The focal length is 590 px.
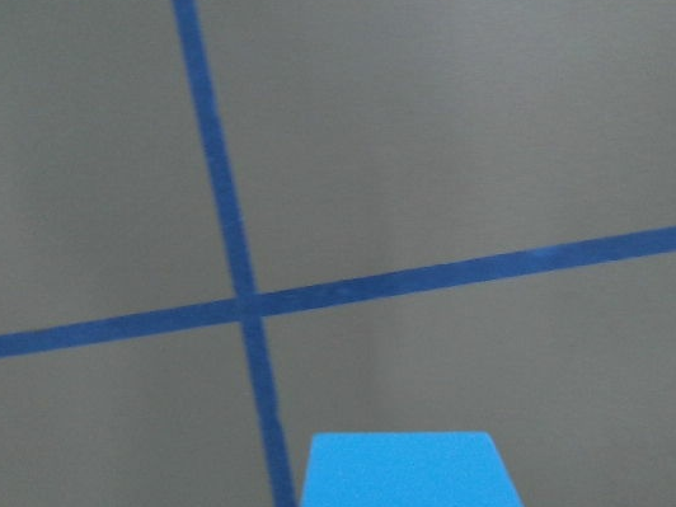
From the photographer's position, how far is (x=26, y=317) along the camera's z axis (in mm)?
266

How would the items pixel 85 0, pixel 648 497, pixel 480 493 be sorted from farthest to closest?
pixel 85 0 → pixel 648 497 → pixel 480 493

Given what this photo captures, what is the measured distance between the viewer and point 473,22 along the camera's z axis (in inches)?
9.50

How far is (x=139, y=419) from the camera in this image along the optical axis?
0.260 meters

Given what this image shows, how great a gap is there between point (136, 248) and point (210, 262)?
0.110 feet

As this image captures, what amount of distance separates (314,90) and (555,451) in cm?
18.1

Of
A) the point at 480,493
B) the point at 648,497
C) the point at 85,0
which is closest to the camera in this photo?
the point at 480,493

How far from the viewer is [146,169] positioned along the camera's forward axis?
0.258 metres

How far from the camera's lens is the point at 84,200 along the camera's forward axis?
0.859ft

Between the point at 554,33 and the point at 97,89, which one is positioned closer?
the point at 554,33

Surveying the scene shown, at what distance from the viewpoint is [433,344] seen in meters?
0.245

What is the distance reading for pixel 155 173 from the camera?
10.15 inches

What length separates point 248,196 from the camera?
0.253m

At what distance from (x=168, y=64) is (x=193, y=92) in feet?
0.055

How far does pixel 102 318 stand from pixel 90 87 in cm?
10.2

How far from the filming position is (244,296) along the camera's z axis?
254mm

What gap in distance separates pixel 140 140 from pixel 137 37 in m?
0.045

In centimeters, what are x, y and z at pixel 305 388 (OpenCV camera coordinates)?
(-1.4, 5.7, 25.2)

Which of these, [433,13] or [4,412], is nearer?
[433,13]

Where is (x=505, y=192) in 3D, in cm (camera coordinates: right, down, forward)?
(6.9, -2.5, 24.1)

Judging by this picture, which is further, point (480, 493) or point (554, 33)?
point (554, 33)

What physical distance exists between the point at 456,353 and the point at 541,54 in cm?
12.9

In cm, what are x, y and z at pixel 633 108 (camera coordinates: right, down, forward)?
(12.0, -5.9, 23.5)
